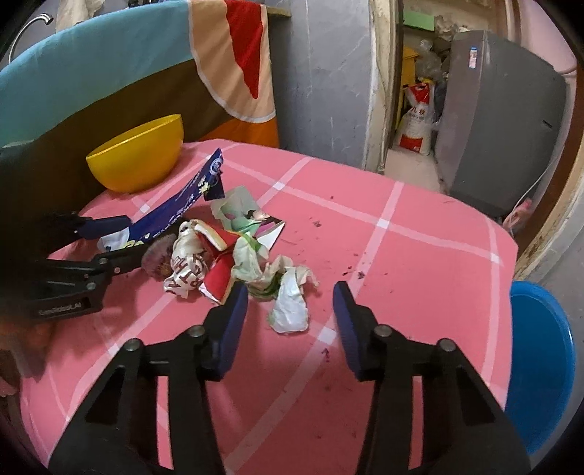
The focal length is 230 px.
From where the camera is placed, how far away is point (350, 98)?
1.569ft

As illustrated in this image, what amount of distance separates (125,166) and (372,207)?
24.8 cm

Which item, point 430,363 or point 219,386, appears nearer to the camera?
point 430,363

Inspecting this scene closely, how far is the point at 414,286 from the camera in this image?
0.13 m

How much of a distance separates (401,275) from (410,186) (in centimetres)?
11.1

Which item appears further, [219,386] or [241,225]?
[241,225]

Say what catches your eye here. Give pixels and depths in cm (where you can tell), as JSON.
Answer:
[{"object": "blue plastic tub", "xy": [540, 365]}, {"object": "pink checked tablecloth", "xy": [419, 256], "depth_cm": 14.3}, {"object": "crumpled white paper wad", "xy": [289, 306], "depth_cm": 11.5}]

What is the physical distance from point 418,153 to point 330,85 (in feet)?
3.44

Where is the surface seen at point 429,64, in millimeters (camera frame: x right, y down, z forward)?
(856, -1016, 859)

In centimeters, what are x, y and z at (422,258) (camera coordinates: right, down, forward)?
(9.9, 1.8, 14.2)

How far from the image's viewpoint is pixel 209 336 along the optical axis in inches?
2.91

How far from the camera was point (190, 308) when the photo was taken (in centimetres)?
13.2

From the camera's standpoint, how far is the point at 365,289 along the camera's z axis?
0.14 metres

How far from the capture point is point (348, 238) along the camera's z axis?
0.17 m

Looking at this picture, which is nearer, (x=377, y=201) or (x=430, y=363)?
(x=430, y=363)

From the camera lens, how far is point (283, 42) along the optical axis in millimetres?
427

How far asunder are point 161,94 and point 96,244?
0.793ft

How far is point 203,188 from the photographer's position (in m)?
0.14
